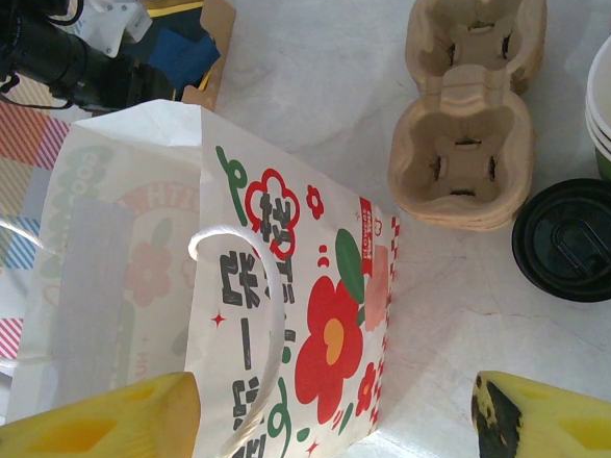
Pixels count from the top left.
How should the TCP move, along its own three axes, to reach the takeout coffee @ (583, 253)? 19.1 cm right, then 7.4 cm down, then 20.5 cm forward.
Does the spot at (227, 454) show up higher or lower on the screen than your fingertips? Lower.
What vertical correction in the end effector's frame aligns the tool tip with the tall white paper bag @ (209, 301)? 2.9 cm down.
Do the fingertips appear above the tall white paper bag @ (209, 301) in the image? Nope.
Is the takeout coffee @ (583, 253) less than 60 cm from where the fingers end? Yep.
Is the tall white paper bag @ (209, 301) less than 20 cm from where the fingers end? Yep.
